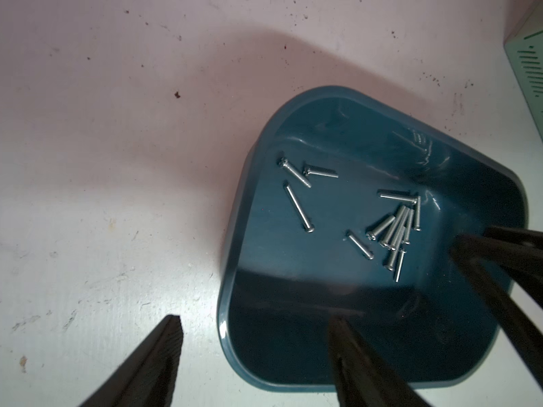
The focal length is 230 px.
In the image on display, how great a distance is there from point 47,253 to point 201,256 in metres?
0.097

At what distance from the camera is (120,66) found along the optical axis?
0.445ft

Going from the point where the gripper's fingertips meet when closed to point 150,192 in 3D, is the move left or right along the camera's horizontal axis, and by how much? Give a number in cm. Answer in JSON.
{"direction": "left", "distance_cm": 7.6}

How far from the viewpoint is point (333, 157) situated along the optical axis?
19.8 cm

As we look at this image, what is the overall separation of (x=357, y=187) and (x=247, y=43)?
0.469 ft

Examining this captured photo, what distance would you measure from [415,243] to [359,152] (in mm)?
119

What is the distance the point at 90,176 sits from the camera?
0.136m

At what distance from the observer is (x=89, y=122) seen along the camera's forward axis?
0.133 metres

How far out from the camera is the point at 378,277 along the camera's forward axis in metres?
0.237

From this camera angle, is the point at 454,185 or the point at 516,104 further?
the point at 516,104

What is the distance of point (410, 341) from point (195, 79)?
0.927ft

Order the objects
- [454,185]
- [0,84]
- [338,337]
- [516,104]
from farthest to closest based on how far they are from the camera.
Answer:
[516,104], [454,185], [0,84], [338,337]

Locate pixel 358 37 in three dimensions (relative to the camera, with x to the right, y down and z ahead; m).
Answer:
(0.072, -0.132, 0.198)

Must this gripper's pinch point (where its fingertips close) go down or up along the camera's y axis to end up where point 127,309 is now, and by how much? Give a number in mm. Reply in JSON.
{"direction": "down", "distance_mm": 22}

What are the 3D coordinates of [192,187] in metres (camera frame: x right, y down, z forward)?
(-0.058, -0.011, 0.161)

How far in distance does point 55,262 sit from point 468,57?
0.399 metres

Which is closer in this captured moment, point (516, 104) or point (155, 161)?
point (155, 161)

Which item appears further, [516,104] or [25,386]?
[516,104]

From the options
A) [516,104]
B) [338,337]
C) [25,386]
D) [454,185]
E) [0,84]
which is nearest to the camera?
[338,337]

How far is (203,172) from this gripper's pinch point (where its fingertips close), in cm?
10.6

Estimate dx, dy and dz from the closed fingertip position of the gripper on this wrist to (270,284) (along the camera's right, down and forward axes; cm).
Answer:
(0.7, 1.4, 9.8)

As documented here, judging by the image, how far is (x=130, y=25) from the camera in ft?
0.443

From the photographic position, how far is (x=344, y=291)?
0.224 meters

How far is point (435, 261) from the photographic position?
248 mm

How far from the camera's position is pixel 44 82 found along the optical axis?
0.122 metres

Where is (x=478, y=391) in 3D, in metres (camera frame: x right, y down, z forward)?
(0.279, 0.239, 0.338)

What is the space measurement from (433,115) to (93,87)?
0.292m
